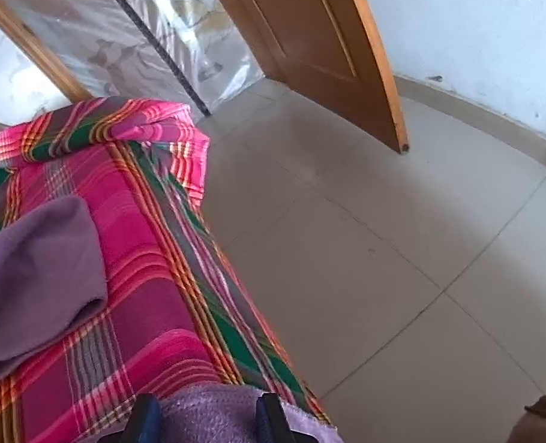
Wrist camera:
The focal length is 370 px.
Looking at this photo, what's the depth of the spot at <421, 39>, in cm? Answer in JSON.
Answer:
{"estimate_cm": 108.9}
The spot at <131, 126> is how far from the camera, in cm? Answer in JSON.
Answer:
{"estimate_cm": 31.8}
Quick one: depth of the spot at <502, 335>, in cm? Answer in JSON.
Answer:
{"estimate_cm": 70.0}
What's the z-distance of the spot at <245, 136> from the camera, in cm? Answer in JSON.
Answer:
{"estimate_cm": 159.8}
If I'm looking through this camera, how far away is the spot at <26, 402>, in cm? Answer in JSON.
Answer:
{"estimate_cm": 14.2}
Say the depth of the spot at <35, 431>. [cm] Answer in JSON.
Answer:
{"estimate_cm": 12.7}
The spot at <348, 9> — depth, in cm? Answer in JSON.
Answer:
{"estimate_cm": 86.6}
